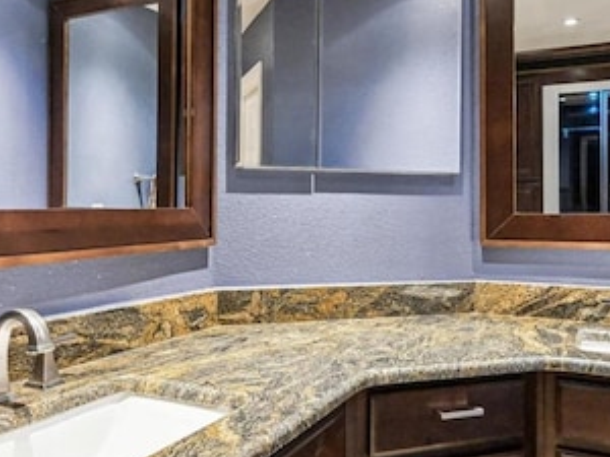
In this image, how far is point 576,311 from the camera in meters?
1.96

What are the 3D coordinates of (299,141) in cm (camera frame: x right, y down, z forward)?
(-2, -27, 189)

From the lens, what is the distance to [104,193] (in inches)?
55.8

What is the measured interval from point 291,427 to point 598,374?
0.83m

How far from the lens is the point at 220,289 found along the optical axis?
6.07 ft

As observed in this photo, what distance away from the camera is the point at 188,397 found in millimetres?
1176

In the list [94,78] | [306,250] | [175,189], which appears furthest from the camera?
[306,250]

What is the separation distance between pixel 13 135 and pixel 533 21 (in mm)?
1611

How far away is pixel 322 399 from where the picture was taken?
1.14m

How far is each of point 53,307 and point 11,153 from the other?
1.15 ft

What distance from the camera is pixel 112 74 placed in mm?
1439

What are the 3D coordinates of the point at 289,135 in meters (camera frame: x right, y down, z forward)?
(-0.05, -0.28, 1.88)

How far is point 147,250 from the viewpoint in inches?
60.3

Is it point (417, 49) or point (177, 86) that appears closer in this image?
point (177, 86)

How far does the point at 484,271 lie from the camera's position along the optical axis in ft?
6.93

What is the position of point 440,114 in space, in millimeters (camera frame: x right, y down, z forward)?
(443, -375, 2043)

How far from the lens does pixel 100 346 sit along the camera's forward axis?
140 cm

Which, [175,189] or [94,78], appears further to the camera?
[175,189]

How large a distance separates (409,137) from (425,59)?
26 cm

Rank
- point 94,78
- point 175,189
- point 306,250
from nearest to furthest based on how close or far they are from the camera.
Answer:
point 94,78, point 175,189, point 306,250

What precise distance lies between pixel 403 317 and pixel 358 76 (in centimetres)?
79

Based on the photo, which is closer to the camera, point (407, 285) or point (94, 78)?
point (94, 78)

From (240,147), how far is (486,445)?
3.44ft
